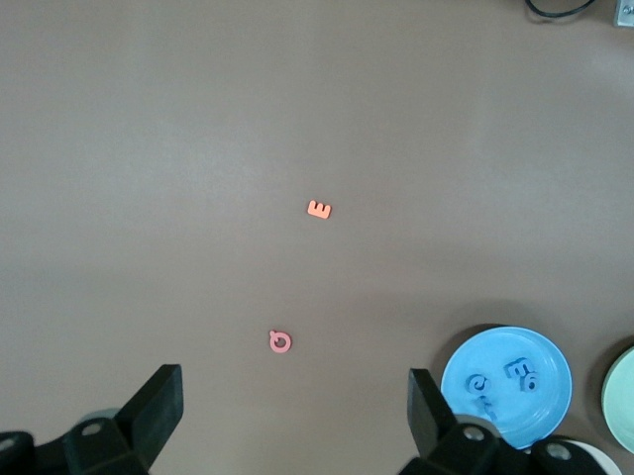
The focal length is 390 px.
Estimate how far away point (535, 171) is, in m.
0.573
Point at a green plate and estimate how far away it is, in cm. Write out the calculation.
Pixel: (617, 398)
Edges: (618, 358), (618, 441)
Size in pixels = 441 - 358 = 83 px
Actual size ~ 12.7 cm
Distance from the camera = focal length * actual size / size in pixels = 390 * 12.7 / 83 = 59.7 cm
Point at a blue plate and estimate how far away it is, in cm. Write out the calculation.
Pixel: (507, 376)
Edges: (457, 350), (566, 413)
Size in pixels = sqrt((566 - 457)**2 + (413 - 350)**2) = 126 px
Actual size ~ 19.0 cm
Distance from the camera = focal length * actual size / size in pixels = 390 * 19.0 / 126 = 58.8 cm
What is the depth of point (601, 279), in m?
0.585
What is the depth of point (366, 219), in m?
0.585
